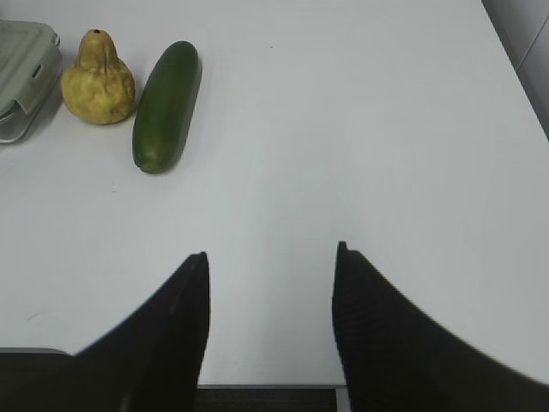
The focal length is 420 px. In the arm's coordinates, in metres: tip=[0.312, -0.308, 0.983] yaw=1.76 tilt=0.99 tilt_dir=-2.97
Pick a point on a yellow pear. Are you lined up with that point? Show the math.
Yellow pear: pixel (98, 86)
Going straight down, the gripper lands at: (260, 387)
Gap right in the picture ~ -0.156 m
Gap up in the picture ~ 0.258 m
Picture right, in the arm's axes = (cos(yaw), sin(yaw)) = (cos(1.76), sin(1.76)) = (-0.188, 0.982)
Picture up, in the arm's axes = (-sin(yaw), cos(yaw)) = (-0.982, -0.188)
Move = gap right * picture right + gap up * picture up = -0.156 * (-0.188, 0.982) + 0.258 * (-0.982, -0.188) = (-0.224, -0.202) m
New position = tip + move = (0.312, -0.308) + (-0.224, -0.202) = (0.088, -0.510) m
Length of the move = sqrt((-0.224)**2 + (-0.202)**2) = 0.302 m
Lined up (within 0.02 m)? 0.302 >= 0.02, so no
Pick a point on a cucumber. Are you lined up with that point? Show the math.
Cucumber: pixel (166, 105)
Going straight down, the gripper lands at: (260, 387)
Gap right in the picture ~ -0.093 m
Gap up in the picture ~ 0.251 m
Picture right, in the arm's axes = (cos(yaw), sin(yaw)) = (cos(1.76), sin(1.76)) = (-0.188, 0.982)
Picture up, in the arm's axes = (-sin(yaw), cos(yaw)) = (-0.982, -0.188)
Move = gap right * picture right + gap up * picture up = -0.093 * (-0.188, 0.982) + 0.251 * (-0.982, -0.188) = (-0.229, -0.139) m
New position = tip + move = (0.312, -0.308) + (-0.229, -0.139) = (0.083, -0.447) m
Length of the move = sqrt((-0.229)**2 + (-0.139)**2) = 0.268 m
Lined up (within 0.02 m)? 0.268 >= 0.02, so no
